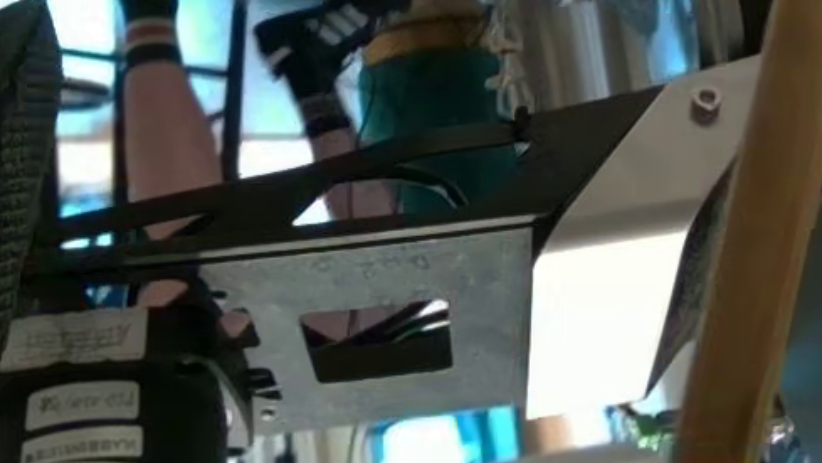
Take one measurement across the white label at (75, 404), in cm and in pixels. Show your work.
Actual span ≈ 3.6 cm
Opposite edges: (25, 409), (139, 398)
Span in the image = √((139 − 25)² + (409 − 398)²) = 115 px
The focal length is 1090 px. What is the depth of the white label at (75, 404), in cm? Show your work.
Distance = focal length × actual span / span in the image = 1090 × 3.6 / 115 = 34.1 cm
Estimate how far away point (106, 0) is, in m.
1.59
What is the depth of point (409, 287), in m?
0.37
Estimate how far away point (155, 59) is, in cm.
143.6
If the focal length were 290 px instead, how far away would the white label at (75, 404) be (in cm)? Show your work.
Distance = focal length × actual span / span in the image = 290 × 3.6 / 115 = 9.1 cm
